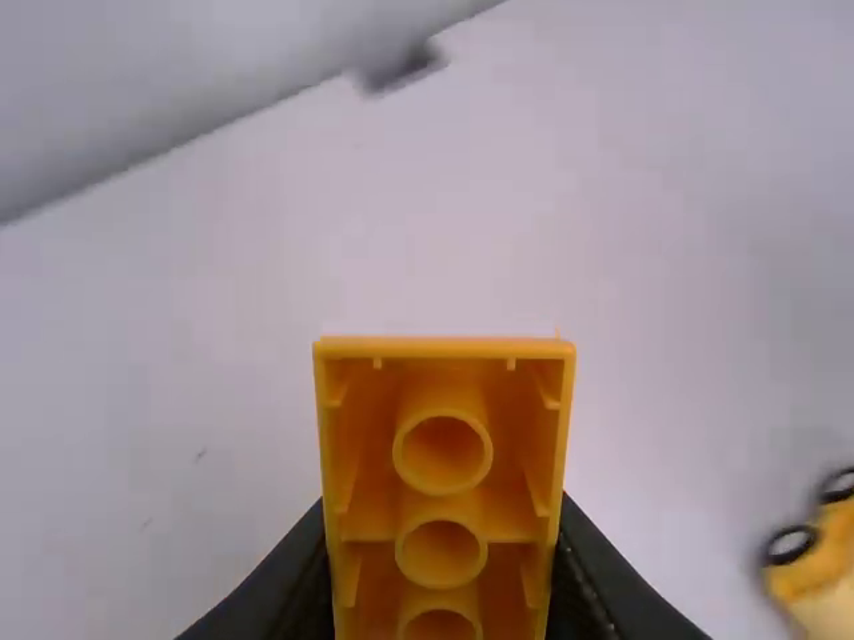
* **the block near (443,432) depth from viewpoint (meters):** 0.07
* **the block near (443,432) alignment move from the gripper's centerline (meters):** 0.00 right, then 0.03 up
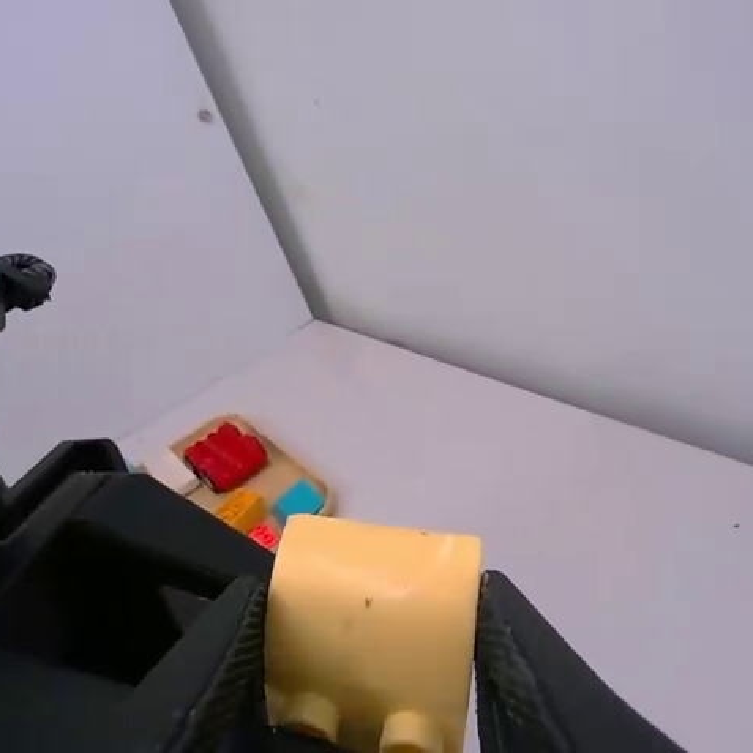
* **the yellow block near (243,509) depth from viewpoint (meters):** 0.52
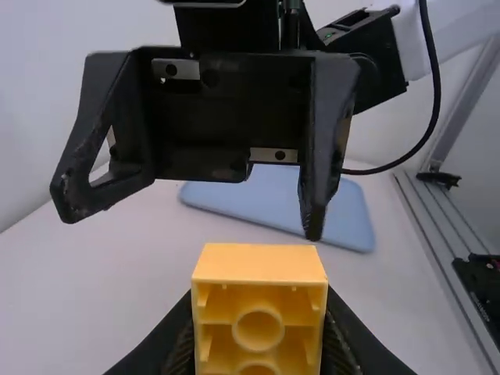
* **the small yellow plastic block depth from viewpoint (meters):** 0.07
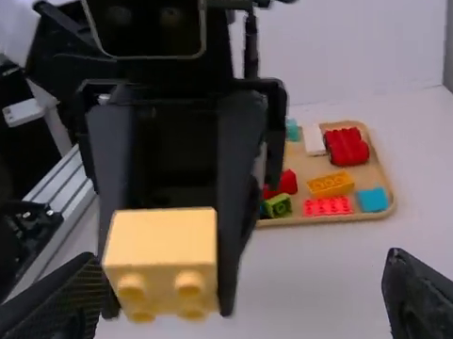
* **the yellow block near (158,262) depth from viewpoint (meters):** 0.10
